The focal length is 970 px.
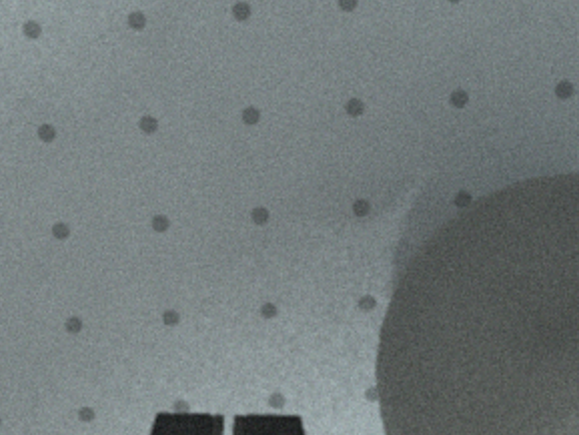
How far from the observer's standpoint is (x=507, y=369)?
0.133m

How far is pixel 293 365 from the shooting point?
19.6 cm

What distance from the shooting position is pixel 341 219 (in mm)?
188

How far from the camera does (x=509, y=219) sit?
14.6 cm

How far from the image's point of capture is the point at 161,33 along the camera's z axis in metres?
0.178

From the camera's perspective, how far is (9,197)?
18.6 centimetres

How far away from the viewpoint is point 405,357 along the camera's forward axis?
14.8 cm

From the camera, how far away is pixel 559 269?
13.5 centimetres

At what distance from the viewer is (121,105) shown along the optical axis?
182mm
